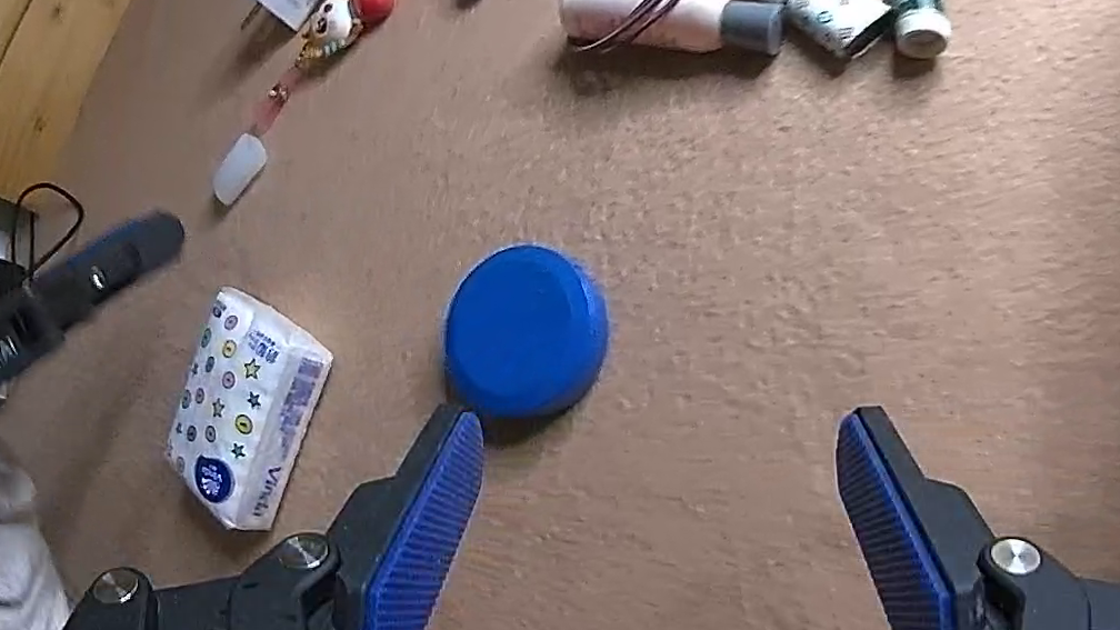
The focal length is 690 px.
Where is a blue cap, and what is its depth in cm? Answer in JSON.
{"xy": [527, 325], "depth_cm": 18.8}
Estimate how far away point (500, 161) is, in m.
0.229
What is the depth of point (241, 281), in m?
0.259
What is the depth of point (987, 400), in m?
0.155
